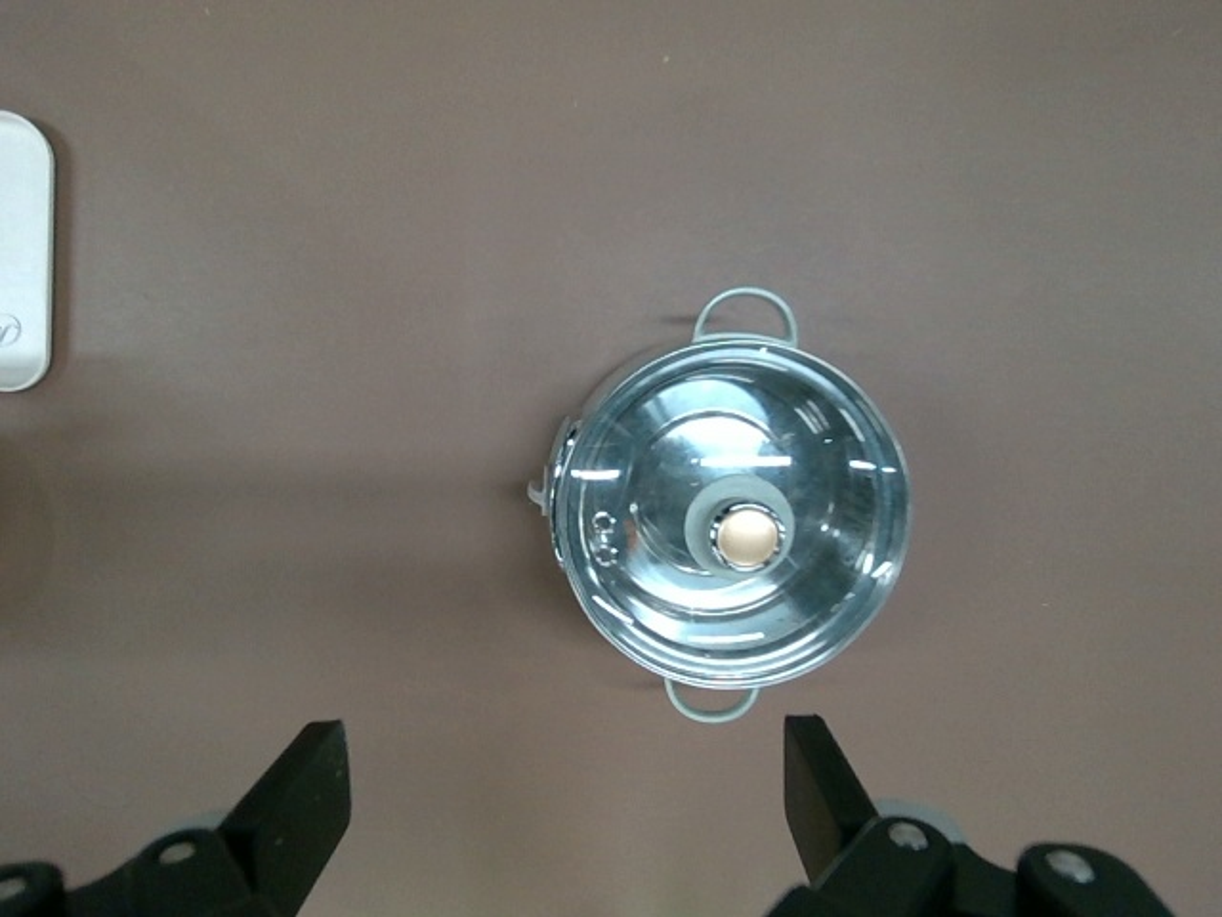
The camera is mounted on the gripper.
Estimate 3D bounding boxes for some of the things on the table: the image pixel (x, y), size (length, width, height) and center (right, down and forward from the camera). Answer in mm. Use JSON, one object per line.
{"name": "silver metal pot", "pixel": [730, 512], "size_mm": [301, 245, 178], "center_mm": [98, 58, 547]}

